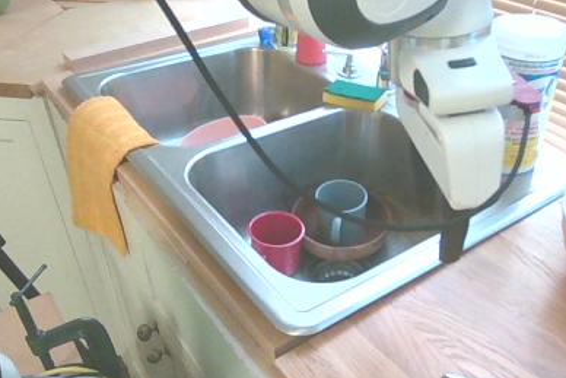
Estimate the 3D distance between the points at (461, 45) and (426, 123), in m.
0.078
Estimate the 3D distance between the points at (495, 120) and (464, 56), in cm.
5.5
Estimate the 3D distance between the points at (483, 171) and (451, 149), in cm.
3.3
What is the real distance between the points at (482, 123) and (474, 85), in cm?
2.9
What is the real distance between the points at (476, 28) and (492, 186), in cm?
12.1
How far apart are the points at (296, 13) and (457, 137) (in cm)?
14.6
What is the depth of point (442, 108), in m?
0.420
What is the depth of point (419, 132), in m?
0.526
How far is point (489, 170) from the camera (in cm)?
43.9
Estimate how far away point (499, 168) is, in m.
0.439
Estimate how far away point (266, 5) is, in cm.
43.3
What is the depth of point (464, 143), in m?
0.427
